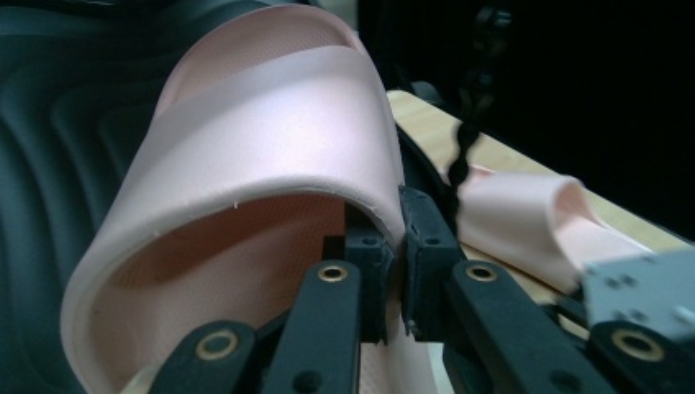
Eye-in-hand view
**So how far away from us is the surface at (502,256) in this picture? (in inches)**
approximately 13.5 inches

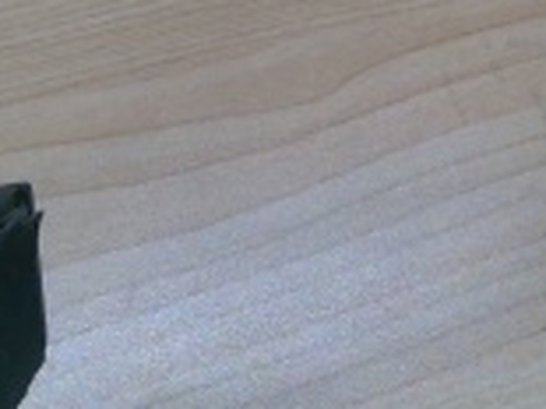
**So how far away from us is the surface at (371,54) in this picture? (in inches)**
approximately 7.3 inches

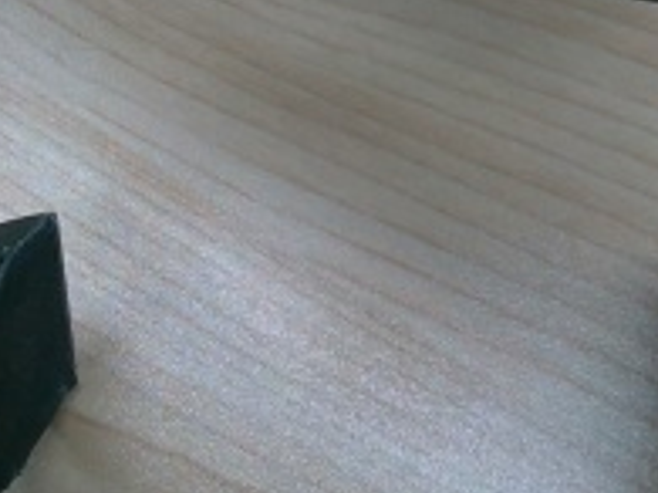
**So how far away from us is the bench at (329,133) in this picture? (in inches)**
approximately 4.5 inches

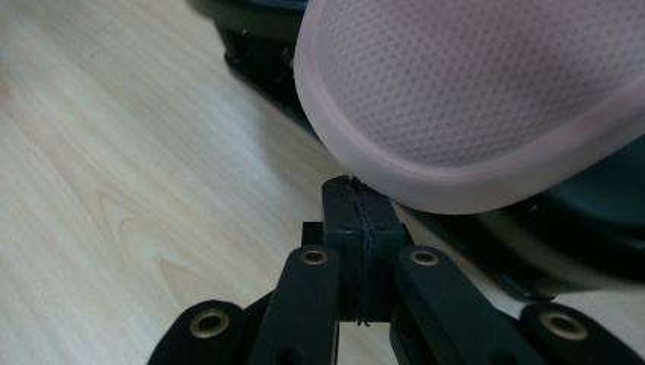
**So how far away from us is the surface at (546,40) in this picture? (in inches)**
approximately 3.1 inches

